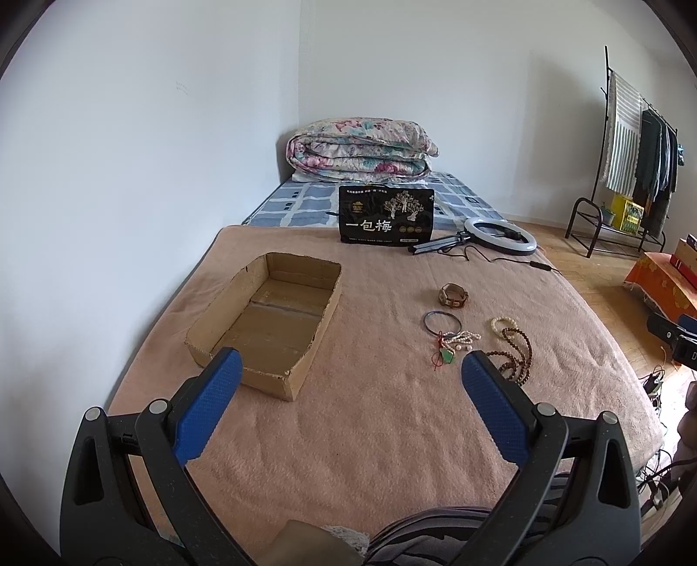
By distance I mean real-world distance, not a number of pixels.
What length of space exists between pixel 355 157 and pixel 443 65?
3.240 ft

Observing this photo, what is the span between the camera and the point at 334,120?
1.172 metres

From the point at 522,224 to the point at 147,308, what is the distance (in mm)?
2287

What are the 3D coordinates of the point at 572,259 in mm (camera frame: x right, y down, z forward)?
(1516, -100, 1355)

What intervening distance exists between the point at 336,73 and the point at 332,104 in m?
0.224

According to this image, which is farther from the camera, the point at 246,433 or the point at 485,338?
the point at 485,338

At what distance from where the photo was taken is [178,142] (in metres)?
0.454

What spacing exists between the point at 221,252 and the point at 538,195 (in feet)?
7.294

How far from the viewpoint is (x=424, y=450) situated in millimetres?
260

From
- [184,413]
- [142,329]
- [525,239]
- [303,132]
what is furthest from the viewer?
[303,132]

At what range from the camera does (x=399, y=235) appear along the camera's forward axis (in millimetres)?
667

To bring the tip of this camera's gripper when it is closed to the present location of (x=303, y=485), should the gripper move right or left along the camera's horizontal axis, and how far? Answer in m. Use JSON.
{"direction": "left", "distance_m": 0.050}

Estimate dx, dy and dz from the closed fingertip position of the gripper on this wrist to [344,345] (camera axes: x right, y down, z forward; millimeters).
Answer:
(-8, 75, 275)

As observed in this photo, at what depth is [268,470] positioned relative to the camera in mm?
235

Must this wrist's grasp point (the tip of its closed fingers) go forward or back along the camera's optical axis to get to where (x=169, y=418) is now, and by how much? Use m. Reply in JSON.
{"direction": "back", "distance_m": 0.069}

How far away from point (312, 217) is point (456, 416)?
719 mm

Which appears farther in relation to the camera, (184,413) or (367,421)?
(367,421)

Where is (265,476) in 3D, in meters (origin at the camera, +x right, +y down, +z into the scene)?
(-0.094, 0.228, 0.228)

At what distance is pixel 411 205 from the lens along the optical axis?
633 millimetres

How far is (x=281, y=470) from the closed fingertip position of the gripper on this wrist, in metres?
0.229

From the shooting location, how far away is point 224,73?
56.1 centimetres

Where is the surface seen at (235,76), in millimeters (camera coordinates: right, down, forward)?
(-366, -631, 626)

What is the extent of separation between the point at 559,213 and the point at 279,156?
2.252m

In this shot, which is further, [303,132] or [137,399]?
[303,132]

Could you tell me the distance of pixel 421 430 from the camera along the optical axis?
0.284 metres

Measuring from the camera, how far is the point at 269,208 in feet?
3.183

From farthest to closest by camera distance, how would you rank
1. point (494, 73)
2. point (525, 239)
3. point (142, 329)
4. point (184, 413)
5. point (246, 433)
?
point (494, 73)
point (525, 239)
point (142, 329)
point (246, 433)
point (184, 413)
